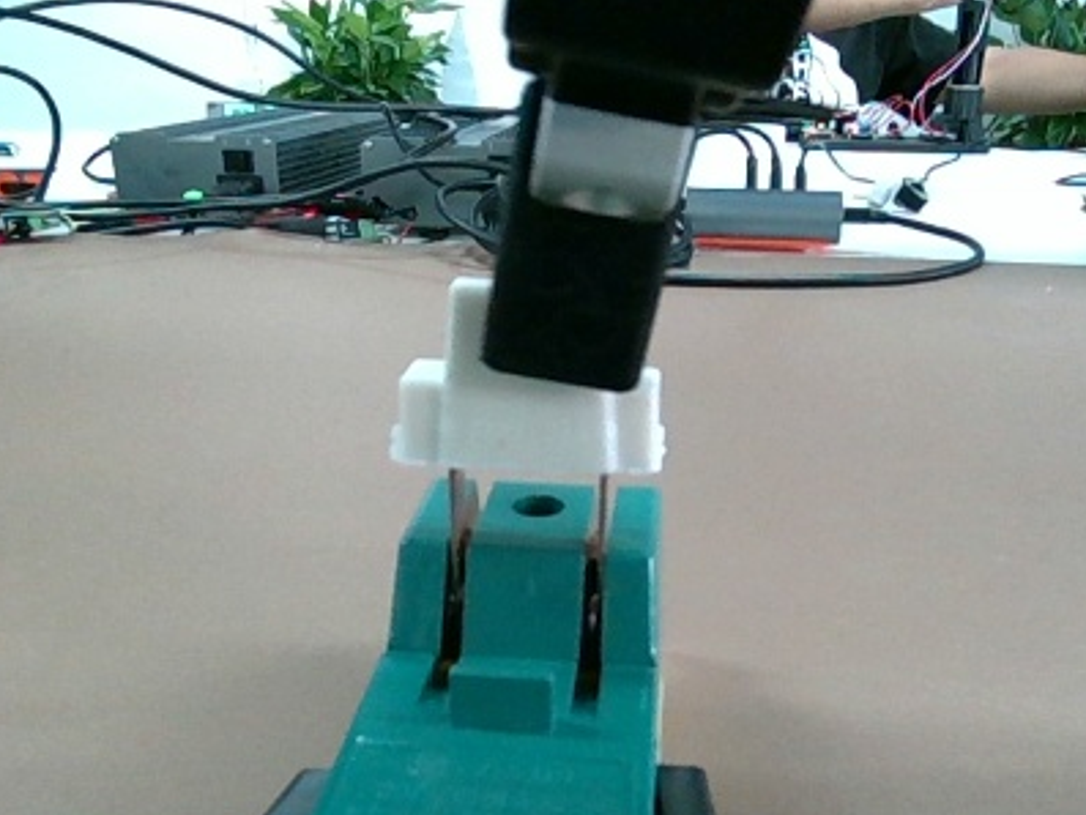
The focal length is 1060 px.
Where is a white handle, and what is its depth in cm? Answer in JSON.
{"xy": [526, 417], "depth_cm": 14.6}
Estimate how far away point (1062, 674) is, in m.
0.22
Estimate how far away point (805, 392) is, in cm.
38.6
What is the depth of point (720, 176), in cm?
74.5
